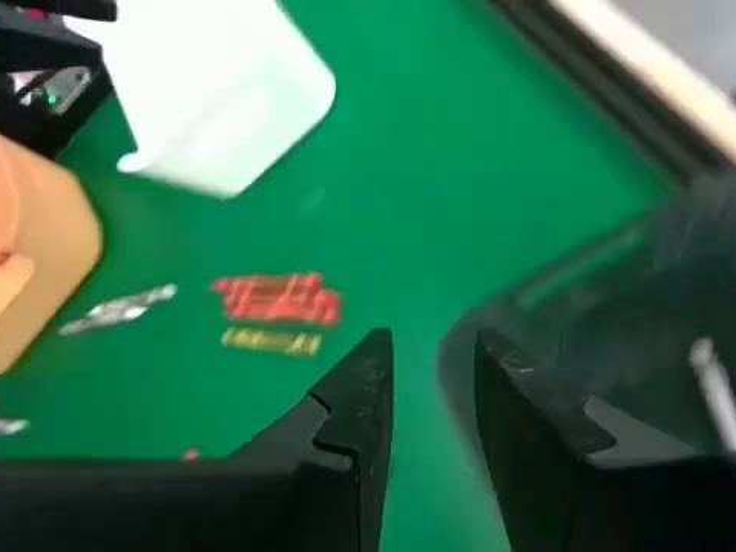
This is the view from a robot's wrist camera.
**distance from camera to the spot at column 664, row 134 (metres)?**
0.229

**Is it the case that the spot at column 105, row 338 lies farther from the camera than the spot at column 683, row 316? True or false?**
True.

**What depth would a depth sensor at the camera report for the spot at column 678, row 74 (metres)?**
0.235

